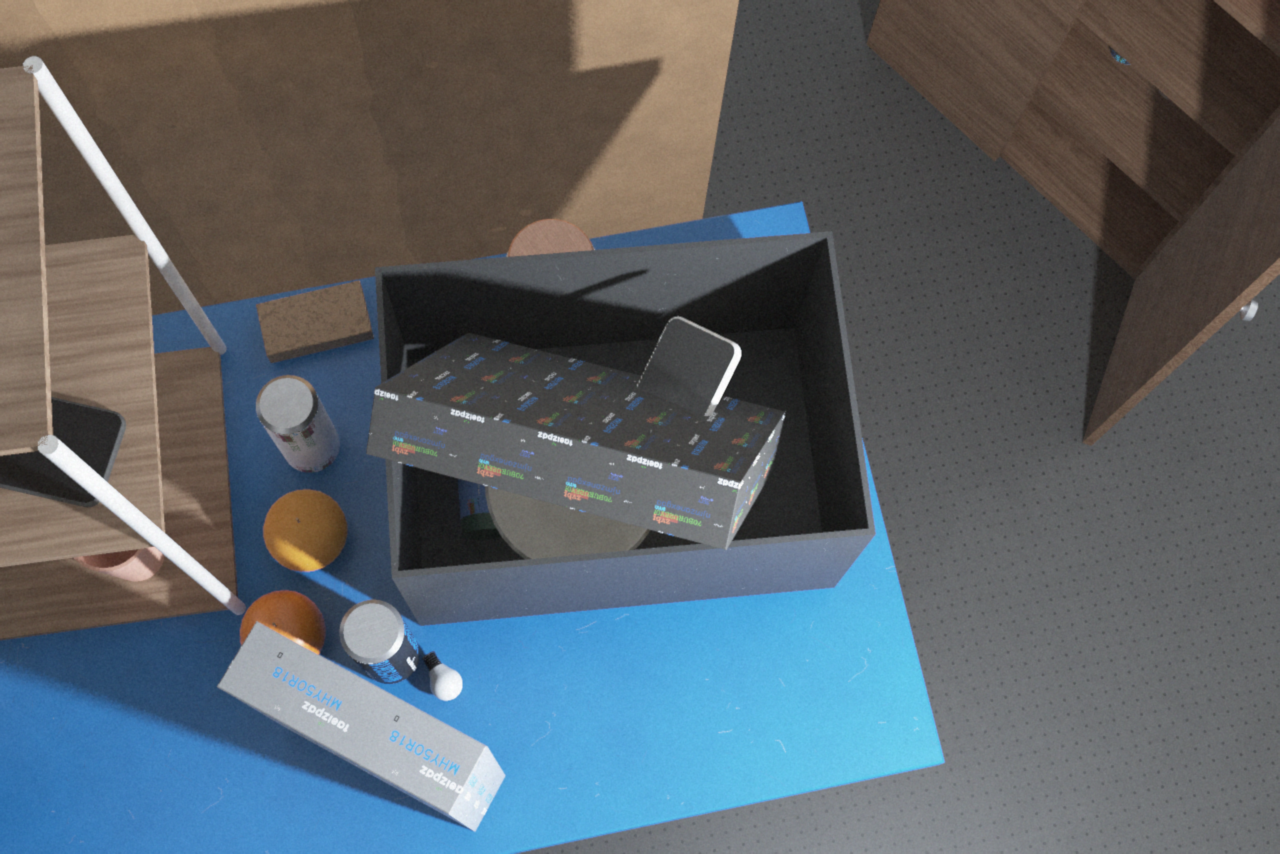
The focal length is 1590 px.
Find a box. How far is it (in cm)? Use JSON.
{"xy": [314, 321], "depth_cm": 149.7}
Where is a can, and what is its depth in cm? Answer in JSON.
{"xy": [298, 423], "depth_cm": 135.2}
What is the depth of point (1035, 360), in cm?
242.5
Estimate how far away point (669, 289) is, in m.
1.402
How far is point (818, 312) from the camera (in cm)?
139.4
